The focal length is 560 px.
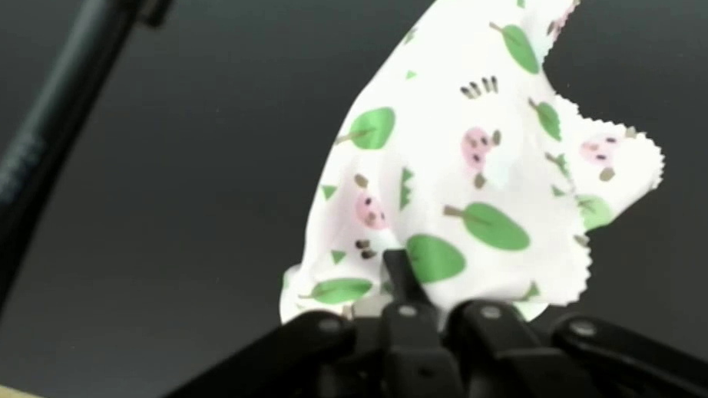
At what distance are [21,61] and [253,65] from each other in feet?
0.62

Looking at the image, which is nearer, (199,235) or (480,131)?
(480,131)

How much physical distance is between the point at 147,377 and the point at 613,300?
41.9 cm

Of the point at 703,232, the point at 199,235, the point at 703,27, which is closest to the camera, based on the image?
the point at 703,27

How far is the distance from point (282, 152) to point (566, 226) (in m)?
0.30

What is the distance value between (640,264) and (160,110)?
0.38 meters

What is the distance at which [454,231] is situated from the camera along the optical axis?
14.5 cm

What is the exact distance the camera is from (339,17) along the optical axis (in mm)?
394

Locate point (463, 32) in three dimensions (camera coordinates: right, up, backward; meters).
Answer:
(0.030, 0.046, -0.160)

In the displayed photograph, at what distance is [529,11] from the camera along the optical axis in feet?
0.53

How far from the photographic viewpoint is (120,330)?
515 mm

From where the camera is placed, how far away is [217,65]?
0.42m

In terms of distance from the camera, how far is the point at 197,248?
18.67 inches

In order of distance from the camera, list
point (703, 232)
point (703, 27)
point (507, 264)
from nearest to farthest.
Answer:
point (507, 264), point (703, 27), point (703, 232)

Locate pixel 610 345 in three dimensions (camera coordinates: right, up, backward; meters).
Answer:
(0.052, -0.030, -0.117)

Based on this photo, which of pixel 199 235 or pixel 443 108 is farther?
pixel 199 235

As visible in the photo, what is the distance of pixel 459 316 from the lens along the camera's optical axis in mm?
134

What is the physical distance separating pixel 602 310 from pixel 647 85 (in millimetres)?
170

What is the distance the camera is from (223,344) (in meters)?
0.51

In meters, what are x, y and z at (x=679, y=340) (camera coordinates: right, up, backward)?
(0.248, -0.108, -0.443)

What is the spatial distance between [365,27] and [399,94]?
0.826 feet

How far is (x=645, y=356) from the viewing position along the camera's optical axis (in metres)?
0.11

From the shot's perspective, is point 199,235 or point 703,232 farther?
point 199,235
